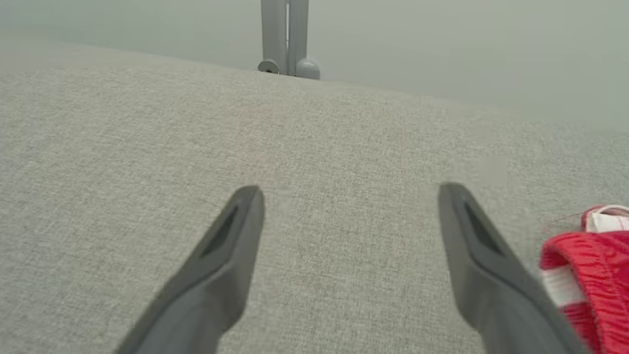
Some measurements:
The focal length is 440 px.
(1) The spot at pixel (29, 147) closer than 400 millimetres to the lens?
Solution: Yes.
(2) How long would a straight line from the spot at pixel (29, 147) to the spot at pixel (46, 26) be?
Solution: 602 millimetres.
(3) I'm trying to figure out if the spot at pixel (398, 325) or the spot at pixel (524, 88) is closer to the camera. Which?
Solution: The spot at pixel (398, 325).
